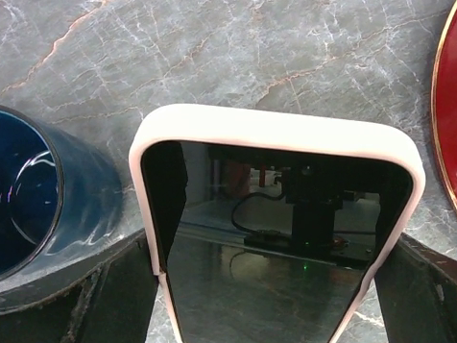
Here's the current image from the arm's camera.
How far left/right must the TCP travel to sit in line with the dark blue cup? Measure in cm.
left 16 centimeters

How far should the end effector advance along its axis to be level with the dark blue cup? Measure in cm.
~8 centimeters

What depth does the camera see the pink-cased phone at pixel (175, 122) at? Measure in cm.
~9 centimeters

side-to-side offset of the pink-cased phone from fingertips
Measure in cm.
left 2 centimeters

